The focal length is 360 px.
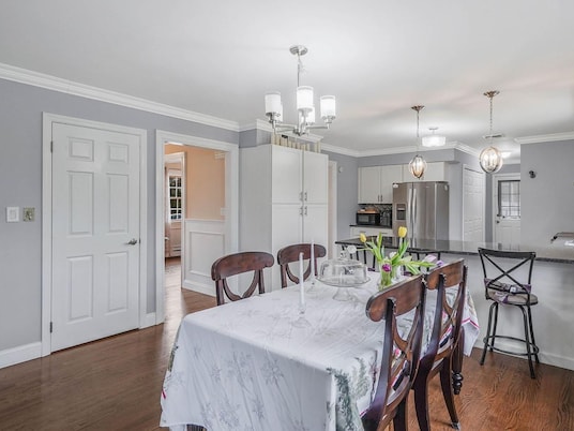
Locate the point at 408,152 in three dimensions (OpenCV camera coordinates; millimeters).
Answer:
(2170, -1114, 6217)

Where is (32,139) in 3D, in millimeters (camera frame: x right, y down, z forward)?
(-2078, -619, 3039)

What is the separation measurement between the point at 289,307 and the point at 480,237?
21.7 ft

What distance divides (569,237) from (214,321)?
15.5 ft

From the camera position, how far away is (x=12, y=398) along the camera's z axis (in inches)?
96.3

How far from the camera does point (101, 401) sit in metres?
2.37

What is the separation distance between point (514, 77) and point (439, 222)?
313 centimetres

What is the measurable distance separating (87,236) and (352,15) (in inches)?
115

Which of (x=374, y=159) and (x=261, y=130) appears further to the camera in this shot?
(x=374, y=159)

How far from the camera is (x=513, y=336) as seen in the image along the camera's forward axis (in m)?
2.94

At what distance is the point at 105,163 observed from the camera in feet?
11.4

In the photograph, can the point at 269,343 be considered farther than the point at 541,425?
No

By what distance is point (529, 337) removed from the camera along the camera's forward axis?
9.26 feet

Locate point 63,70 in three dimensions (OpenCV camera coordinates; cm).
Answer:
(-177, -115, 293)

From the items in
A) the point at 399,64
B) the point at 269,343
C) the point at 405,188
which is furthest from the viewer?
the point at 405,188

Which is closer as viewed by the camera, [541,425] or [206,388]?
[206,388]

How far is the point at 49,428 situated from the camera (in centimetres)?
210

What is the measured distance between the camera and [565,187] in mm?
4878

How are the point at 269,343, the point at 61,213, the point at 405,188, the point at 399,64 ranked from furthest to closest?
the point at 405,188 → the point at 61,213 → the point at 399,64 → the point at 269,343

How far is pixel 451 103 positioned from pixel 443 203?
248cm

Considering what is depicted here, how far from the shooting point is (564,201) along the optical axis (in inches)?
193

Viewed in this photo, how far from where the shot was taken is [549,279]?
2.74 meters

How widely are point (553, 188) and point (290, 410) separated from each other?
217 inches
